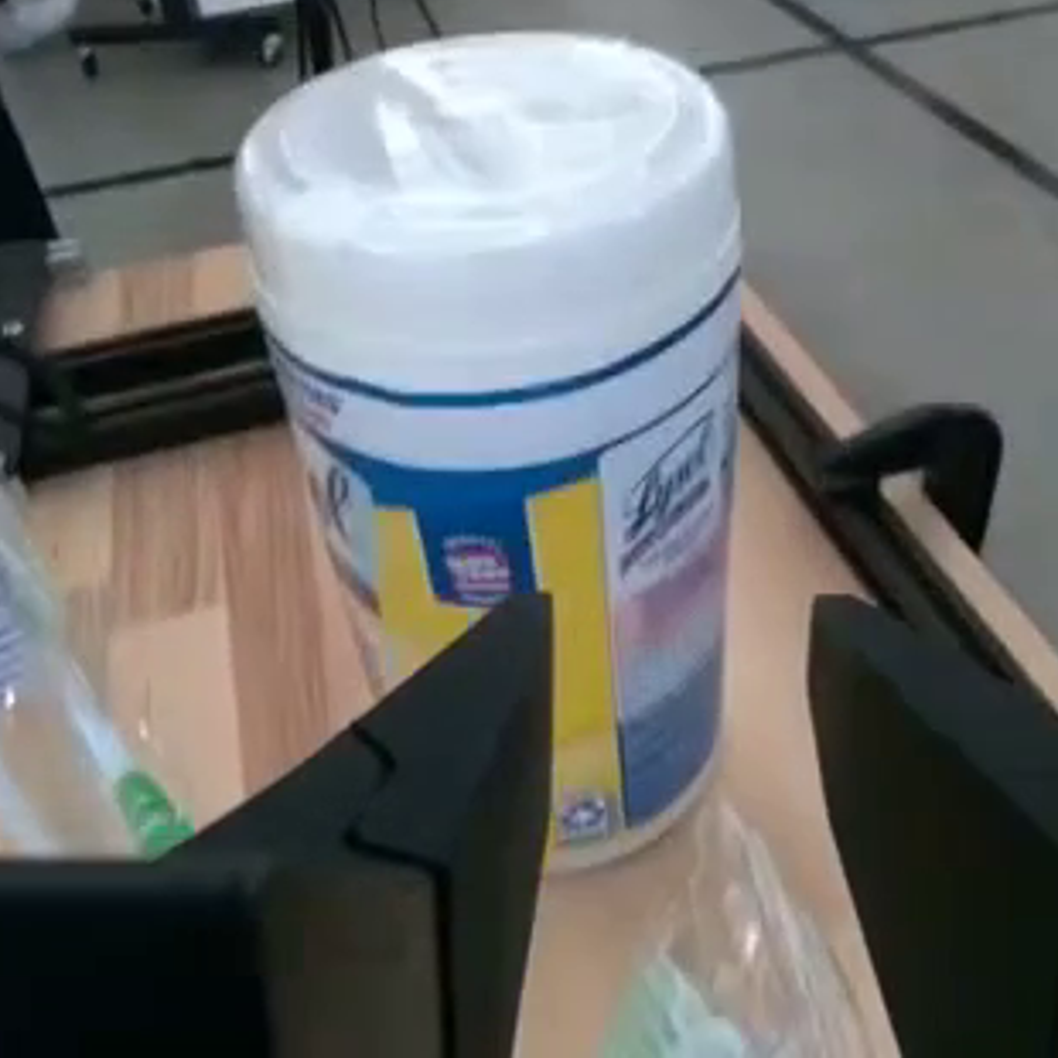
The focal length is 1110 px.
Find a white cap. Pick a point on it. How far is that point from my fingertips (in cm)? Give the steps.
Where the fingertips would meet: pixel (681, 635), depth ≈ 10.9 cm
White cap: pixel (489, 182), depth ≈ 21.1 cm
Ahead = object depth − fingertip depth = 21.1 − 10.9 = 10.2 cm
Right of the fingertips ≈ -2.7 cm
Down from the fingertips ≈ -6.9 cm
Straight-line distance = √(ahead² + right² + down²) = √(10.2² + (-2.7)² + (-6.9)²) = 12.6 cm
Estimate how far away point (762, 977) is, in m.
0.303
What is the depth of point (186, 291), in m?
0.604
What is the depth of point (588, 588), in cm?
25.1
